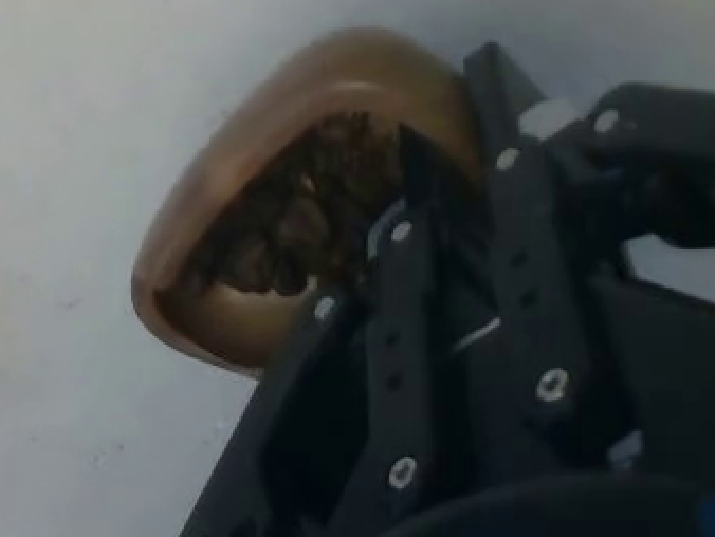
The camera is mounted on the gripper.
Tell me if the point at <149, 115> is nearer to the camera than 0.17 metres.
nope
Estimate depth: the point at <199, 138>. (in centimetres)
36.2 centimetres
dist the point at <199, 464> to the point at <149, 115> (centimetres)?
14.6 centimetres
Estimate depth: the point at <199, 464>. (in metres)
0.453 metres
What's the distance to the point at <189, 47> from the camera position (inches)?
13.5 inches
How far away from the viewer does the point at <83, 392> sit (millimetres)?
439 millimetres
